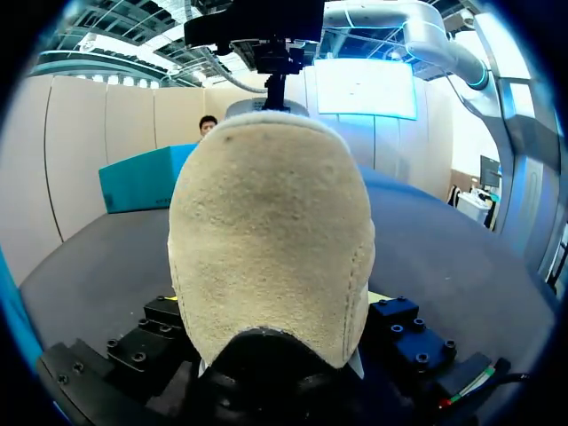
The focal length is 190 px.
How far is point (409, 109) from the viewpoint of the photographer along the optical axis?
1.314m

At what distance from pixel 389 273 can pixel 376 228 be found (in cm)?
10.2

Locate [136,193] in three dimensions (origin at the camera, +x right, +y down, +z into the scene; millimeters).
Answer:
(-369, -62, 365)

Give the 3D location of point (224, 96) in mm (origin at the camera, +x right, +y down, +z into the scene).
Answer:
(-831, -1728, 2180)

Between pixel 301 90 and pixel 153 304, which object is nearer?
pixel 153 304

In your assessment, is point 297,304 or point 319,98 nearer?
point 297,304

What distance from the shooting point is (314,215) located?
0.049 metres

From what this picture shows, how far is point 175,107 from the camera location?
6.348 ft

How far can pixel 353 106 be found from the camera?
155.8 cm

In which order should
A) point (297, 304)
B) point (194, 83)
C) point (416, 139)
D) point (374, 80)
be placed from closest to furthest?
point (297, 304) < point (374, 80) < point (416, 139) < point (194, 83)

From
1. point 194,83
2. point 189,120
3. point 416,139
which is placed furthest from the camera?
point 194,83

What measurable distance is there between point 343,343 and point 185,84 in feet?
15.626

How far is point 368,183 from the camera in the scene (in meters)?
0.504

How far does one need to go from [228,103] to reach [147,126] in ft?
3.816

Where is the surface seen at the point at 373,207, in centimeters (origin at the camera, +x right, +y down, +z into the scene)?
(17.3, -2.0, 32.8)

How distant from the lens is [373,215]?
0.293m

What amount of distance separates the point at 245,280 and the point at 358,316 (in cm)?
4.1

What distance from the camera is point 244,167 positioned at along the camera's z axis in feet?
0.154

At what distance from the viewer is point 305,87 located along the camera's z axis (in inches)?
74.52

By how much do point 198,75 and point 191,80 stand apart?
19.3 centimetres

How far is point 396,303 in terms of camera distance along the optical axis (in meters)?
0.064

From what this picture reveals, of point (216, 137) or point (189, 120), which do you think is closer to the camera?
point (216, 137)

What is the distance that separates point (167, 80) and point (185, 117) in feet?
7.678
